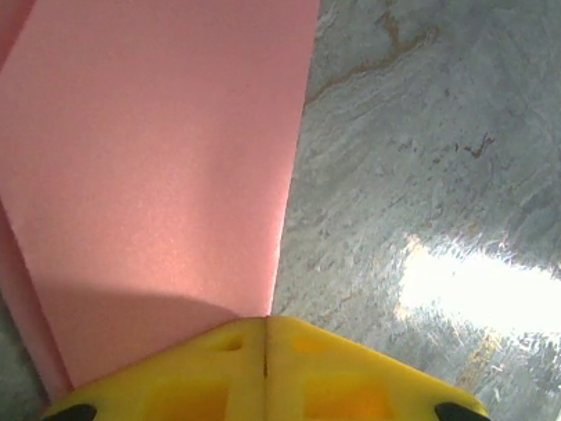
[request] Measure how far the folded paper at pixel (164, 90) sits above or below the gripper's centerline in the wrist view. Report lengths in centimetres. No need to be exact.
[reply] 5 centimetres up.
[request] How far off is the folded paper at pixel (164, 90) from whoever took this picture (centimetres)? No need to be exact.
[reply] Roughly 7 centimetres from the viewpoint.
